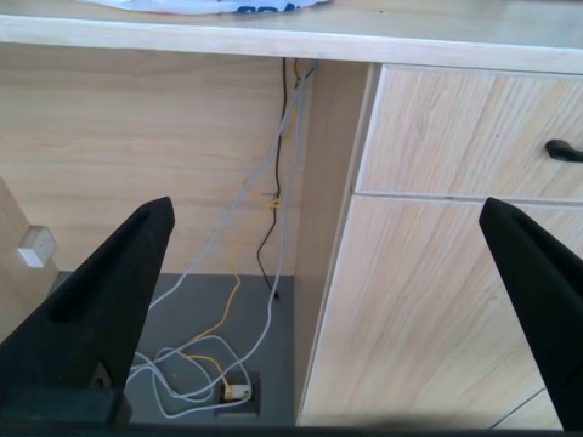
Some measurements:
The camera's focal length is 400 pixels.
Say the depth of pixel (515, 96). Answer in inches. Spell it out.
Eleven inches.
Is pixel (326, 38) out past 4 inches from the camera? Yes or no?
Yes.
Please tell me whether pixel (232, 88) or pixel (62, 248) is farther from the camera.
Pixel (62, 248).
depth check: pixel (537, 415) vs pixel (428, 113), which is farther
Pixel (537, 415).
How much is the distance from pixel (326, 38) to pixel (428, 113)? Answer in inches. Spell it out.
Four inches.
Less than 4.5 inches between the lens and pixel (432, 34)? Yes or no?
No.
